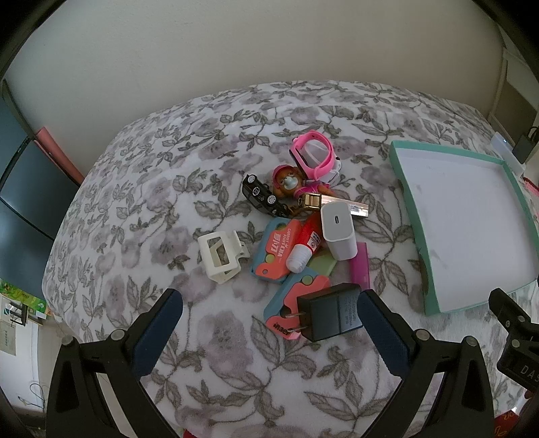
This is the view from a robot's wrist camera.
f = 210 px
Check the length of the white charger cube at <337, 225>. Answer in cm. Answer: About 6 centimetres.
Estimate the camera's range to the white charger cube at <337, 225>. Answer in cm. Answer: About 17 centimetres.
Confirm or deny: the white charger cube at <337, 225> is wider than 1.1 centimetres. Answer: Yes.
i need the depth for the pink watch at <315, 174>
Answer in cm. Answer: About 22 centimetres.
